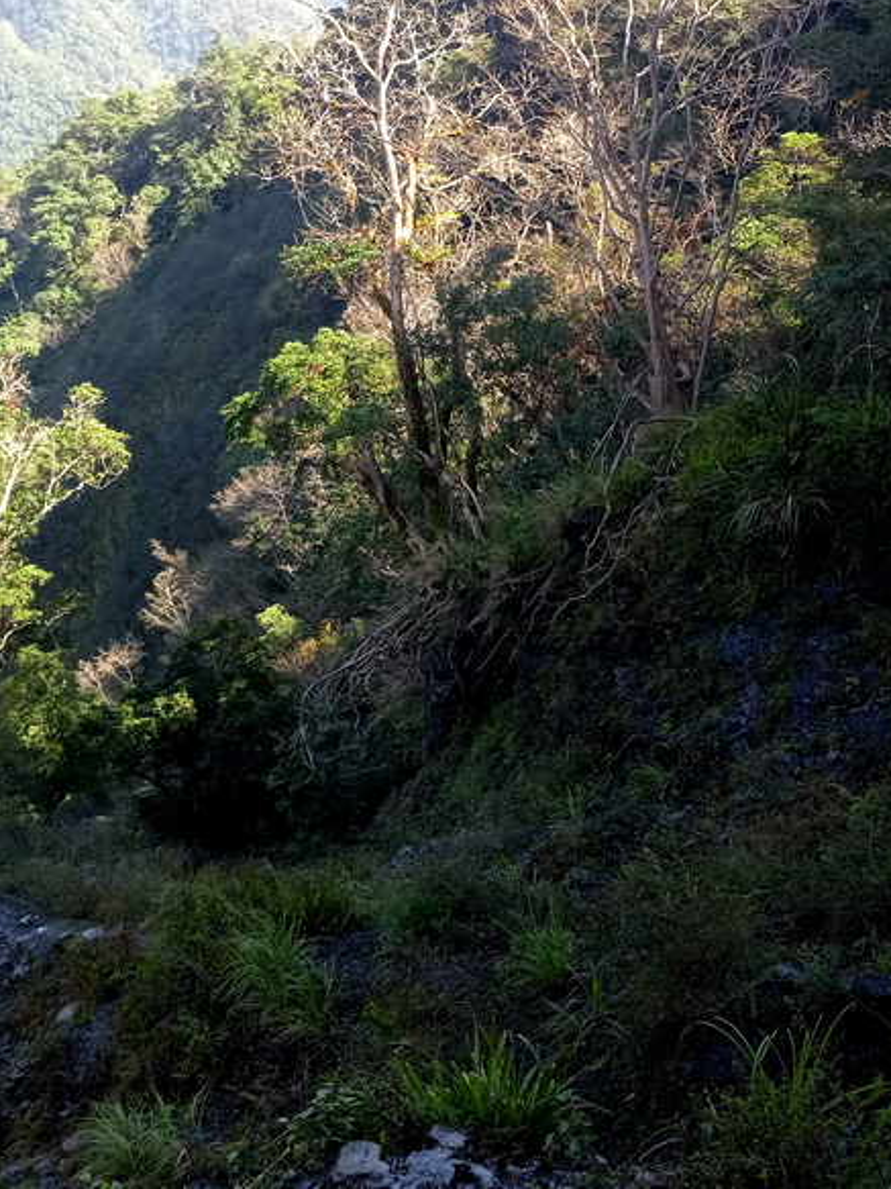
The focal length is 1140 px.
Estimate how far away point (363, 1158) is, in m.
3.211
